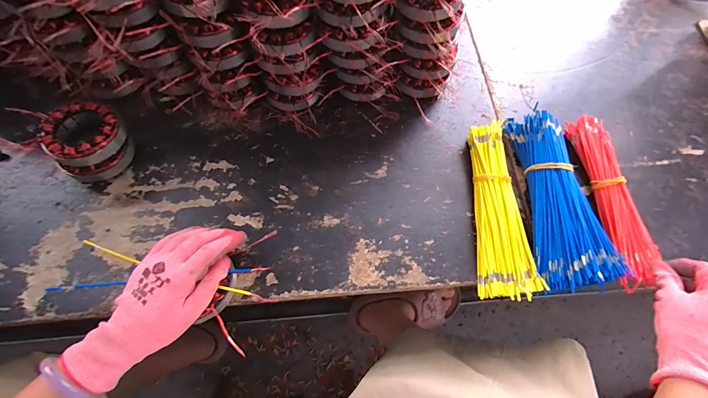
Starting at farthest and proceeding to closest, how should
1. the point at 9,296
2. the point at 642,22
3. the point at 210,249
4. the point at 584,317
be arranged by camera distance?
the point at 584,317, the point at 642,22, the point at 9,296, the point at 210,249

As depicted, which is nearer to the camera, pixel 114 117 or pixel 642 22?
pixel 114 117

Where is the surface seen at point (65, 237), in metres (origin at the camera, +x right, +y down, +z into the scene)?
(-0.361, 0.048, 0.418)

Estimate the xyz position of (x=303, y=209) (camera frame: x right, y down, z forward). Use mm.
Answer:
(-67, 14, 447)

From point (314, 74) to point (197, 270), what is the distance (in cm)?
30.2

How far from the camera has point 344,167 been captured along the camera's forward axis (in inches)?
18.88

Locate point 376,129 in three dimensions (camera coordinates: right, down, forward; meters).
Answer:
(0.034, -0.107, 0.509)

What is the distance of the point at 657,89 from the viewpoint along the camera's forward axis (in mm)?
557

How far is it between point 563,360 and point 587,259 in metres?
0.154

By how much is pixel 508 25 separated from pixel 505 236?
426mm

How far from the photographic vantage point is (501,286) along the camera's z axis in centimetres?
39.7

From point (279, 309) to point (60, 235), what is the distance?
0.470 metres

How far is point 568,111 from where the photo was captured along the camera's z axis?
1.741 ft

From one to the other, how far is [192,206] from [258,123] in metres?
0.158

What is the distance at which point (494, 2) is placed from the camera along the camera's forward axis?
2.093ft

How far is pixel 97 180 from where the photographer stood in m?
0.447

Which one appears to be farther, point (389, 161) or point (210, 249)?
point (389, 161)

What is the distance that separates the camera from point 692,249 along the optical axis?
44.0 cm

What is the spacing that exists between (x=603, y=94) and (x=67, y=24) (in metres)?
0.779

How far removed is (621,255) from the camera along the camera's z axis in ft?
1.393

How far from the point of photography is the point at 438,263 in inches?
16.64

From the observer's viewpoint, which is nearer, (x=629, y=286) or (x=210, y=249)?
(x=210, y=249)

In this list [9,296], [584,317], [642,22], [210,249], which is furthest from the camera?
[584,317]
